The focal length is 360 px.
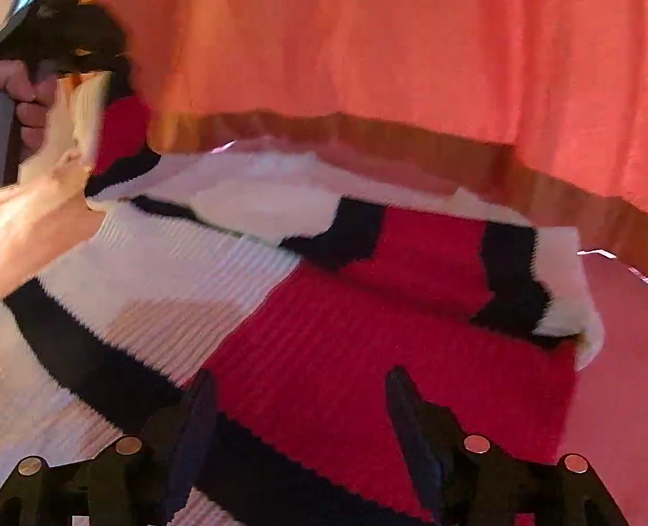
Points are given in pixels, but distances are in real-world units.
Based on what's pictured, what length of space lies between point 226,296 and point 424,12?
375 mm

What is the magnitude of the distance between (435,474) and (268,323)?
0.191 m

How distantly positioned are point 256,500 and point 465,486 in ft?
0.409

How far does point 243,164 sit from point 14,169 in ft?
1.079

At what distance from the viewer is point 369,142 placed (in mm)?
465

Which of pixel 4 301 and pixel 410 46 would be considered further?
pixel 410 46

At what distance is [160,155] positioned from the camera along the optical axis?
533 millimetres

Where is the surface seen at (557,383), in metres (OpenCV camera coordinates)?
(0.161, 0.078, 0.196)

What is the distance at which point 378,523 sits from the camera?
138 millimetres

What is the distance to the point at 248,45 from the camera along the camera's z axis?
0.415 meters

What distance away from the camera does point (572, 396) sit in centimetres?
19.0

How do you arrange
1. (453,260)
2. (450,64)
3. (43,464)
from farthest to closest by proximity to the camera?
(450,64), (453,260), (43,464)

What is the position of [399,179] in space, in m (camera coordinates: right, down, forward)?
(0.099, -0.108, 0.447)

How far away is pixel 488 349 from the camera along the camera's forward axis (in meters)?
0.224

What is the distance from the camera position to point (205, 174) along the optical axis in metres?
0.459

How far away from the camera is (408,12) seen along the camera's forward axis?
33.2cm

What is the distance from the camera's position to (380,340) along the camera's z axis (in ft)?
0.773

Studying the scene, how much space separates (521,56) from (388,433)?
394mm

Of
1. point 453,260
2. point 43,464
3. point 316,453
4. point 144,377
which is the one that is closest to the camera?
point 43,464

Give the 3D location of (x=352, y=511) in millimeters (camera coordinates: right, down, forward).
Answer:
(16, 120, 143)

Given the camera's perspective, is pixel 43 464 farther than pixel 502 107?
No

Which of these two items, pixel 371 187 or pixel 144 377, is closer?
pixel 144 377

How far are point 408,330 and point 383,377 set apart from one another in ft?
0.147
